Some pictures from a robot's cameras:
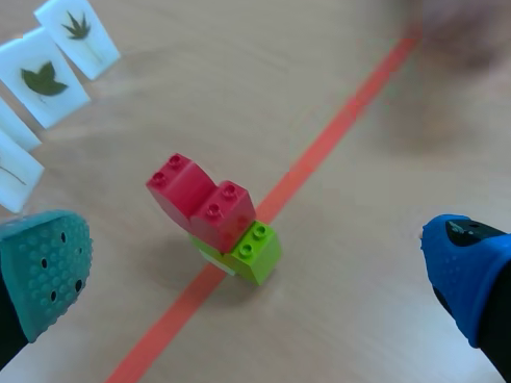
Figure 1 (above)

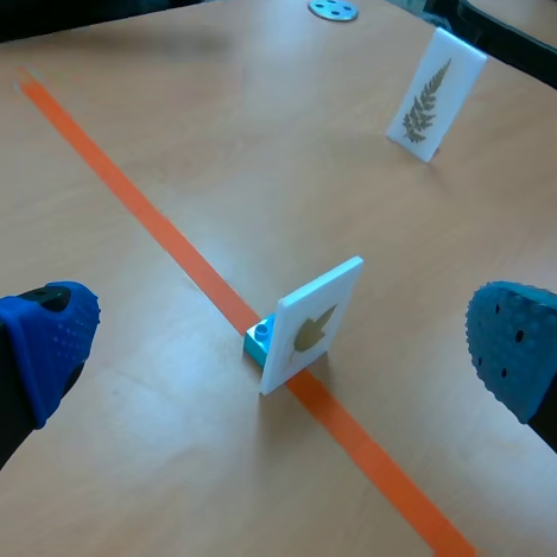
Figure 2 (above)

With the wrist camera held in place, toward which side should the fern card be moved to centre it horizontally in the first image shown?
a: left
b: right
b
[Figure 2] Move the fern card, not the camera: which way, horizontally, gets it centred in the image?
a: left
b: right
a
